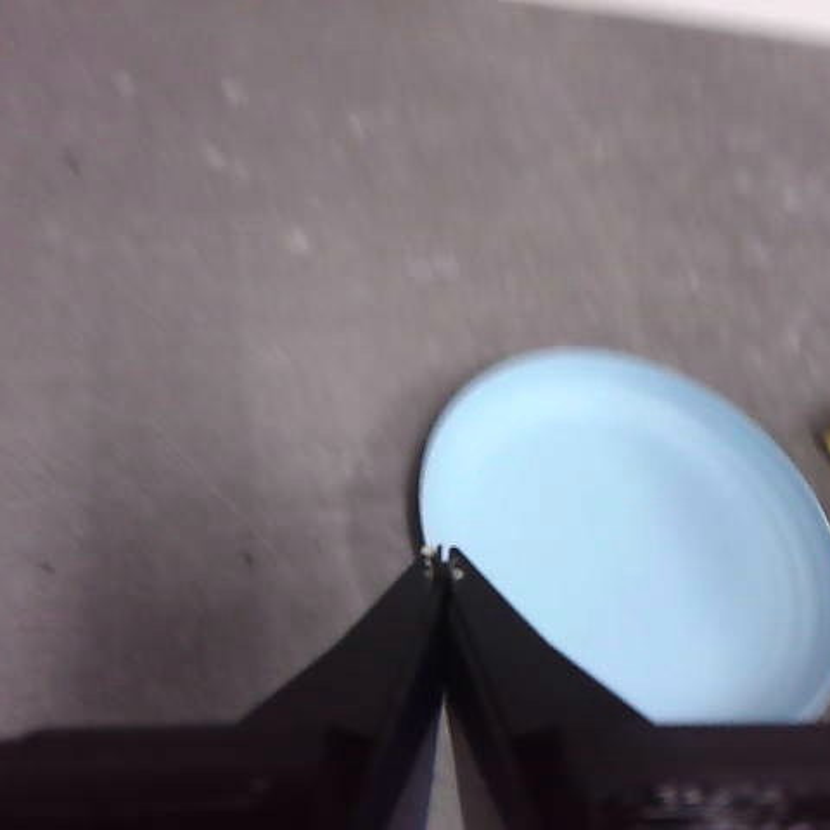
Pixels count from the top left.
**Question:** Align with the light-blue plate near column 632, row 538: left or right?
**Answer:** right

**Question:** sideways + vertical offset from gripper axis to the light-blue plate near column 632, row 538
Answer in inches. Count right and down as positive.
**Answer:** [3.5, 4.3]

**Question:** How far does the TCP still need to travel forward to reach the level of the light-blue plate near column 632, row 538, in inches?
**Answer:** 8.1

